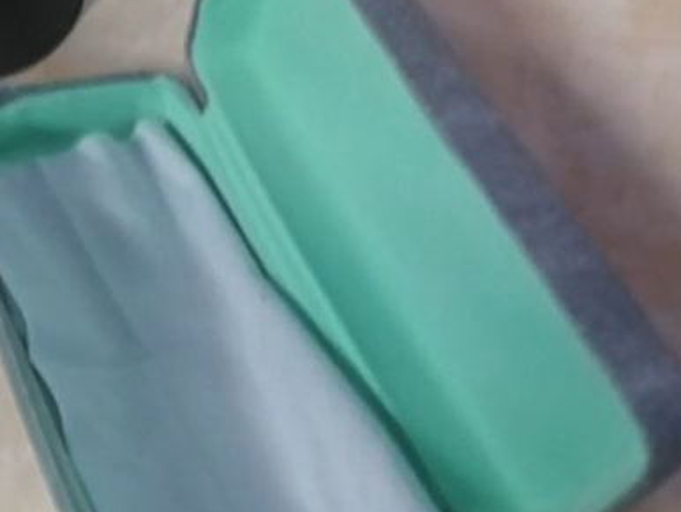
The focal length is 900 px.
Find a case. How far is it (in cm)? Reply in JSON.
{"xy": [371, 177], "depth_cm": 19.9}
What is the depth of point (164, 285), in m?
0.20
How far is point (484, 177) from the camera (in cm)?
14.9
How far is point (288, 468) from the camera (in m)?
0.18
